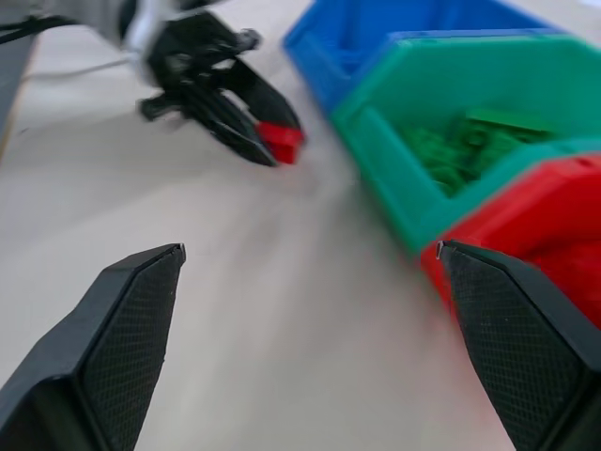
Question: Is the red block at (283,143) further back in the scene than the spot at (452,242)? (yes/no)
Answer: yes

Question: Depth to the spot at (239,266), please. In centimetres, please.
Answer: The spot at (239,266) is at a depth of 21 cm.

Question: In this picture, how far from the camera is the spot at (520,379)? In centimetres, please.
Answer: The camera is separated from the spot at (520,379) by 7 cm.

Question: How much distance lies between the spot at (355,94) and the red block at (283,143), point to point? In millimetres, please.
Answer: The actual distance between the spot at (355,94) and the red block at (283,143) is close to 57 mm.

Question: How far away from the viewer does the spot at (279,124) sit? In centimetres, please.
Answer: From the viewpoint of this photo, the spot at (279,124) is 25 cm away.

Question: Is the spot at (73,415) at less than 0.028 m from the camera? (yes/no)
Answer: no

